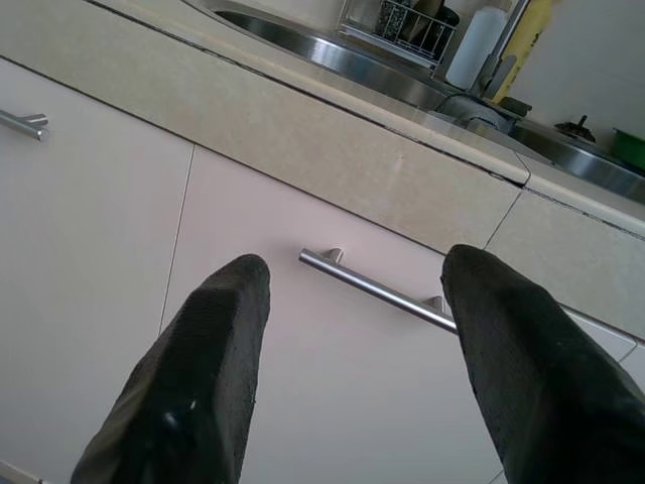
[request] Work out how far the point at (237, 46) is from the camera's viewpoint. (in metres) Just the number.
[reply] 0.301
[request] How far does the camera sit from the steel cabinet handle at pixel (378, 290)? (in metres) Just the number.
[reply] 0.328
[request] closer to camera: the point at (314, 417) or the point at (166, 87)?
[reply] point at (166, 87)
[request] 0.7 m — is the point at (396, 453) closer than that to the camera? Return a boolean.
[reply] true
